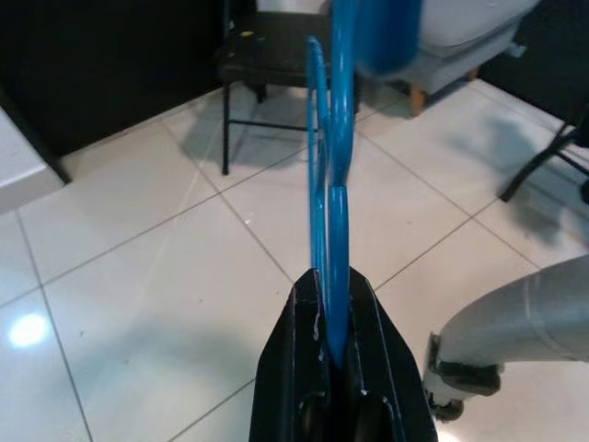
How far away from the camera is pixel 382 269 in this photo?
95.5cm

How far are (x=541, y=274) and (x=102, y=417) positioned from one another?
834mm

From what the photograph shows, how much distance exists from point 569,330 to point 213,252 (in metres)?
0.782

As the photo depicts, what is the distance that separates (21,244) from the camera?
1.019m

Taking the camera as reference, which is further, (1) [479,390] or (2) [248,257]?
(2) [248,257]

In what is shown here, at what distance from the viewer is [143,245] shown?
3.275 ft

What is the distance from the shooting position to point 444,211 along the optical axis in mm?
1078

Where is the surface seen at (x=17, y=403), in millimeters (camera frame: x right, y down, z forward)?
(-584, 389, 787)

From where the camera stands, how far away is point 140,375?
0.810 metres

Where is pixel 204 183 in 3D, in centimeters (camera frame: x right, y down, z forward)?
(-27.0, -10.8, 111.5)

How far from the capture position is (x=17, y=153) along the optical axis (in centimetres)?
98.4

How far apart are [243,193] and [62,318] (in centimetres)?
55.1

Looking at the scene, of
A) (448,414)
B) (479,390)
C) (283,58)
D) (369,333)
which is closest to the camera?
(369,333)

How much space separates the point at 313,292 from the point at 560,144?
1189 millimetres

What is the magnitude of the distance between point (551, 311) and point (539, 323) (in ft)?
0.071

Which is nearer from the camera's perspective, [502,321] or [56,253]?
[502,321]

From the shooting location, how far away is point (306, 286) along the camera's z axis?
0.088 metres

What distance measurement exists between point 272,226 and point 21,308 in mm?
650

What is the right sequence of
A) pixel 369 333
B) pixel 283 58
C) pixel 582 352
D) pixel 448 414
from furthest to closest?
1. pixel 283 58
2. pixel 448 414
3. pixel 582 352
4. pixel 369 333

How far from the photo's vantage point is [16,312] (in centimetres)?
90.2

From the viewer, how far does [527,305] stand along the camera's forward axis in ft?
1.324

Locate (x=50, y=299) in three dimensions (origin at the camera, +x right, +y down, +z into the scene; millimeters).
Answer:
(-605, 198, 918)
